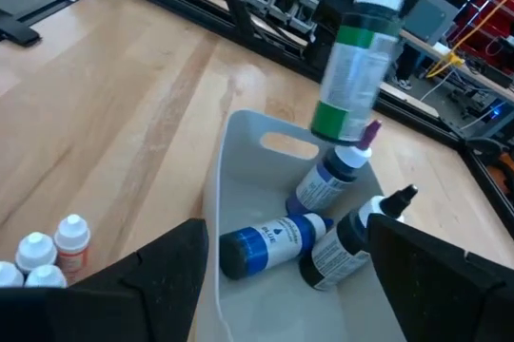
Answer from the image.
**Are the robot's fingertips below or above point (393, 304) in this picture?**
above

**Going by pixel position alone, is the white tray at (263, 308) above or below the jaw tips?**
below

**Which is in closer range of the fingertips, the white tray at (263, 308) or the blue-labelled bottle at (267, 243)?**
the blue-labelled bottle

